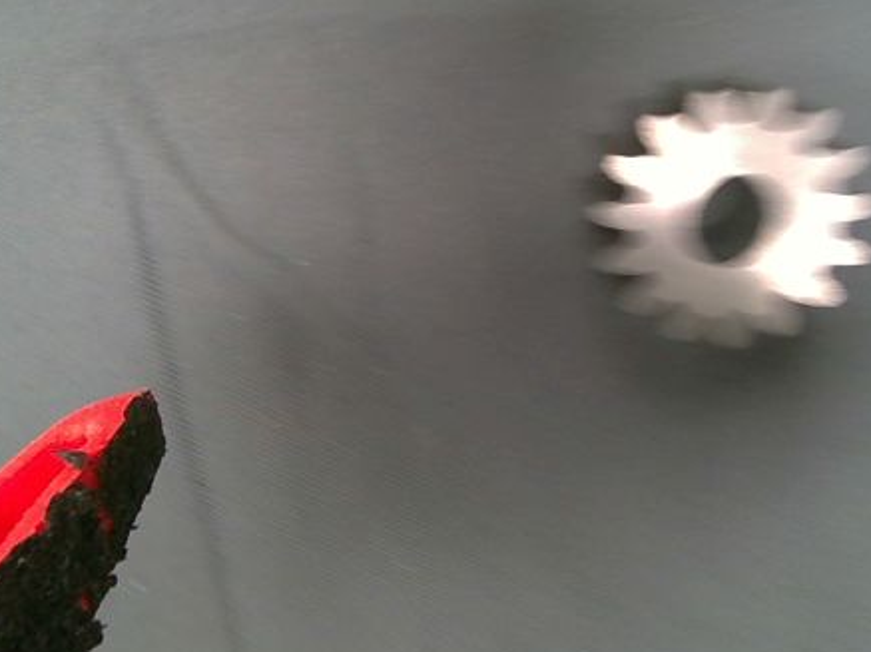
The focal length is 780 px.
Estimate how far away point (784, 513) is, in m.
0.171
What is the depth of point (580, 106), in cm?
14.5
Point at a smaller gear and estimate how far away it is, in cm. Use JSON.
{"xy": [750, 138], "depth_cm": 14.0}
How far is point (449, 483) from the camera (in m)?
0.167
